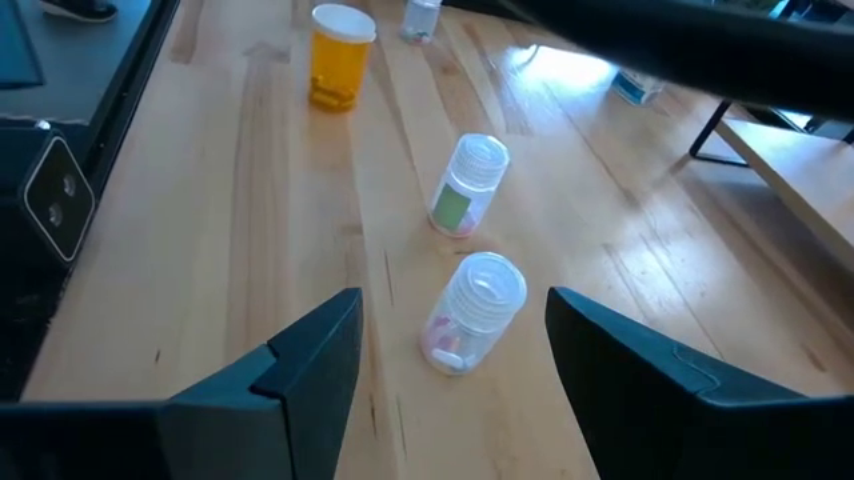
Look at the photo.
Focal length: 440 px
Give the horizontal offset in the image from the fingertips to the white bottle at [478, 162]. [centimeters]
Right by 1.8 cm.
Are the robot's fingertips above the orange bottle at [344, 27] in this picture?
No.
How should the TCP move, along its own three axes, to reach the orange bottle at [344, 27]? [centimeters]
Left by 7.1 cm, up by 9.2 cm, forward by 25.0 cm.
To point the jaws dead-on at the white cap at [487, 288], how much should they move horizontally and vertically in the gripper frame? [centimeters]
Right by 1.5 cm, down by 2.9 cm.
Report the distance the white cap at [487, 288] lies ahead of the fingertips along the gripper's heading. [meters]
0.073 m.
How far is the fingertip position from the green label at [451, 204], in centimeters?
16.9 cm.
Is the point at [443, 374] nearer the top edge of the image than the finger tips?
No.
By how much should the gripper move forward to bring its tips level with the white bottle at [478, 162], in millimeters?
158 mm.
